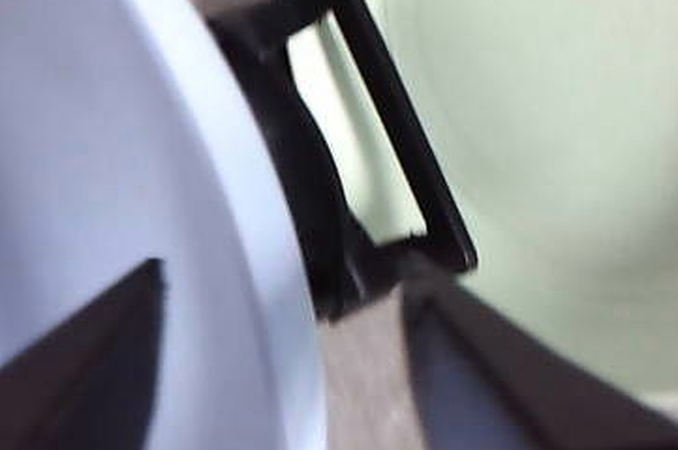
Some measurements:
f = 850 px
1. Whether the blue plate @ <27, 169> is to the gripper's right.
nope
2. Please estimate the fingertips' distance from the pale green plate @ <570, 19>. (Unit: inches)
6.1in
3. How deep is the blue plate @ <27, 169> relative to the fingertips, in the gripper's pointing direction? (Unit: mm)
91mm
